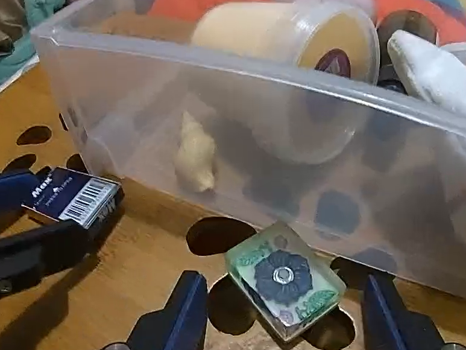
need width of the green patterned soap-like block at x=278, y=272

36mm

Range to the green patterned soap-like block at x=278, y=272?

119mm

